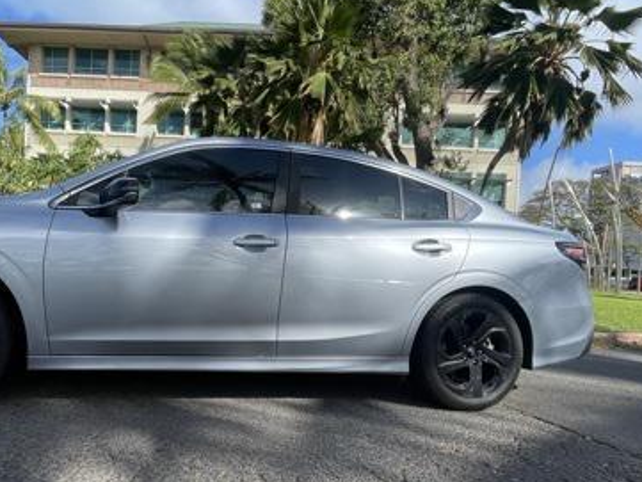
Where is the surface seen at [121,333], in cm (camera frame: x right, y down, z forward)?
(-107, 50, 376)

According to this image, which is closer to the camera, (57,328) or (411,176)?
(57,328)

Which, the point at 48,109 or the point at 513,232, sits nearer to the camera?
the point at 513,232

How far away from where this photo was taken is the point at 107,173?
3.99 meters

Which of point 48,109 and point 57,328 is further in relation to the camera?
point 48,109

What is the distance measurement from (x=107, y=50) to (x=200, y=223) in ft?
125

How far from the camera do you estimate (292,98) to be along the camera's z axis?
1582cm

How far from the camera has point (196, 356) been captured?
12.8 ft

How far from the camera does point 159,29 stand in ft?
120

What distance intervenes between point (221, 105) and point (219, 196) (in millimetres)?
14041

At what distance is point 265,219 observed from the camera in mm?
4094

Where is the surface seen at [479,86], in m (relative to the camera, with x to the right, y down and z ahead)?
(4.02, -3.98, 19.28)

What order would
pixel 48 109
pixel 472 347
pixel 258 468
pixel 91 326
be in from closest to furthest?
pixel 258 468 < pixel 91 326 < pixel 472 347 < pixel 48 109

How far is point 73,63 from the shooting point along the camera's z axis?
3838 centimetres

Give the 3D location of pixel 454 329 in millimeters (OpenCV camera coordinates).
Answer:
(785, 534, 4400)

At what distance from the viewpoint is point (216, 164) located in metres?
4.21

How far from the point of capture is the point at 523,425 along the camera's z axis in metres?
4.28

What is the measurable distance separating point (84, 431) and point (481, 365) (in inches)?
93.2

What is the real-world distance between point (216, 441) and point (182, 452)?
24cm

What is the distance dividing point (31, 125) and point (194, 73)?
1796 centimetres

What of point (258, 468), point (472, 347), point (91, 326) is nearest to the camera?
point (258, 468)

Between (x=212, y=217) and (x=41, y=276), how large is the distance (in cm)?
98

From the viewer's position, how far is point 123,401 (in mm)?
4088
